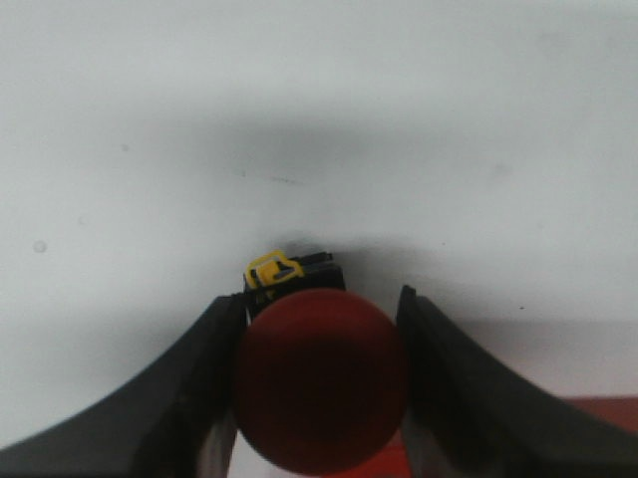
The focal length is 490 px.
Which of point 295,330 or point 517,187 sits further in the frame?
point 517,187

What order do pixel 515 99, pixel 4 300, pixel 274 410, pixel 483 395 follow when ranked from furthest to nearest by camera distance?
pixel 515 99 → pixel 4 300 → pixel 274 410 → pixel 483 395

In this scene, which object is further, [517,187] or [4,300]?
[517,187]

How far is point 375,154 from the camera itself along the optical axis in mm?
186

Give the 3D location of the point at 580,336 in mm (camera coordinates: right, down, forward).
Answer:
(104, 48, 197)

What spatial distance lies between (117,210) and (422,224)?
0.113 meters

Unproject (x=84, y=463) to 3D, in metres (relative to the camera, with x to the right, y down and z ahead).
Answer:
(-0.027, 0.029, 0.057)

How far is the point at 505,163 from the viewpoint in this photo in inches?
7.62

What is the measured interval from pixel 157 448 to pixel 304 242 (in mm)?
123

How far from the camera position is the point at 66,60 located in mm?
170

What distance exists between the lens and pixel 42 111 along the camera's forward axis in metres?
0.169

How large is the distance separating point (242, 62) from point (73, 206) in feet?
0.258

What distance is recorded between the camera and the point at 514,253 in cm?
19.4

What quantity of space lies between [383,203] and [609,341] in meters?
0.108

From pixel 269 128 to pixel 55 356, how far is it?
0.362 feet

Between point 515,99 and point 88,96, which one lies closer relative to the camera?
point 88,96

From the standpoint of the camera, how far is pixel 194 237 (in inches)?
7.01

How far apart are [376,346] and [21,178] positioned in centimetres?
13.8

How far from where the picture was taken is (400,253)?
0.189 m

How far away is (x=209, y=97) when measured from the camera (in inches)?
6.97

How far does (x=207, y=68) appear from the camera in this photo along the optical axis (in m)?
0.176

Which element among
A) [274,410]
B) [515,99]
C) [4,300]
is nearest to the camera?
[274,410]

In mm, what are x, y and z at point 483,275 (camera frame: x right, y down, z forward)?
(65, 23, 193)
